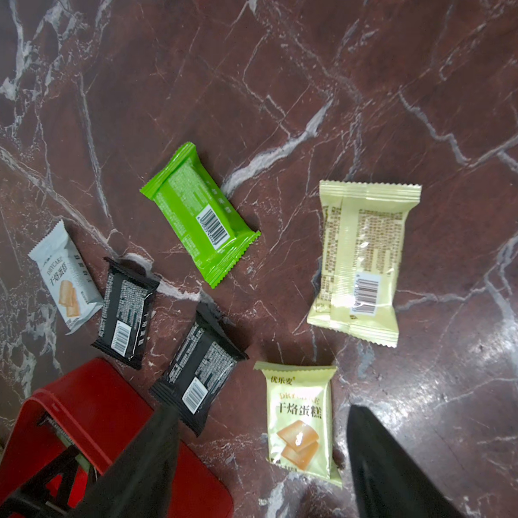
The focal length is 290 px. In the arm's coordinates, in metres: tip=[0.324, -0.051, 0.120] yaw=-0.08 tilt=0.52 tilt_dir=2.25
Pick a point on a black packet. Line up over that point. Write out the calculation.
Black packet: pixel (131, 290)
Spot straight below the gripper: (320, 322)
Error right in the image: about -0.152 m
Error up in the image: about 0.009 m
Image right, in the arm's axes = (cos(yaw), sin(yaw)) = (cos(-0.08), sin(-0.08)) = (0.997, -0.080)
Image up, in the arm's axes = (-sin(yaw), cos(yaw)) = (0.080, 0.997)
Move = error right * image right + error up * image up = -0.152 * (0.997, -0.080) + 0.009 * (0.080, 0.997) = (-0.151, 0.021) m
Goal = tip + move = (0.324, -0.051) + (-0.151, 0.021) = (0.173, -0.030) m
Length of the move = sqrt((-0.151)^2 + 0.021^2) = 0.152 m
Lined up before moving (within 0.02 m)? 0.152 >= 0.02, so no
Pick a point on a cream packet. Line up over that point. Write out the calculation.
Cream packet: pixel (64, 274)
Spot straight below the gripper: (320, 322)
Error right in the image: about -0.226 m
Error up in the image: about 0.017 m
Image right, in the arm's axes = (cos(yaw), sin(yaw)) = (cos(-0.08), sin(-0.08)) = (0.997, -0.080)
Image up, in the arm's axes = (-sin(yaw), cos(yaw)) = (0.080, 0.997)
Move = error right * image right + error up * image up = -0.226 * (0.997, -0.080) + 0.017 * (0.080, 0.997) = (-0.224, 0.035) m
Goal = tip + move = (0.324, -0.051) + (-0.224, 0.035) = (0.100, -0.016) m
Length of the move = sqrt((-0.224)^2 + 0.035^2) = 0.227 m
Lined up before moving (within 0.02 m)? 0.227 >= 0.02, so no
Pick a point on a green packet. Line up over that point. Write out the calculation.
Green packet: pixel (214, 234)
Spot straight below the gripper: (320, 322)
Error right in the image: about -0.072 m
Error up in the image: about 0.052 m
Image right, in the arm's axes = (cos(yaw), sin(yaw)) = (cos(-0.08), sin(-0.08)) = (0.997, -0.080)
Image up, in the arm's axes = (-sin(yaw), cos(yaw)) = (0.080, 0.997)
Move = error right * image right + error up * image up = -0.072 * (0.997, -0.080) + 0.052 * (0.080, 0.997) = (-0.068, 0.058) m
Goal = tip + move = (0.324, -0.051) + (-0.068, 0.058) = (0.256, 0.007) m
Length of the move = sqrt((-0.068)^2 + 0.058^2) = 0.089 m
Lined up before moving (within 0.02 m)? 0.089 >= 0.02, so no
